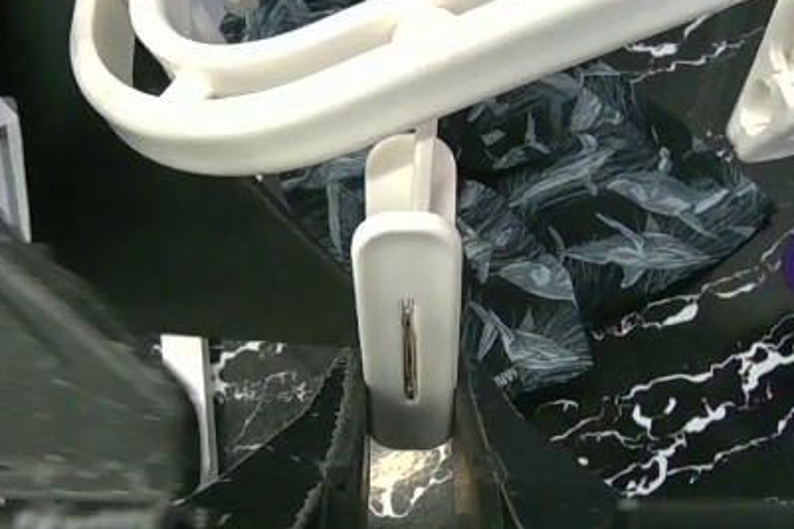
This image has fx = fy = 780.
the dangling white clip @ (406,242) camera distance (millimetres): 105
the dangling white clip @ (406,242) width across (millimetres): 15
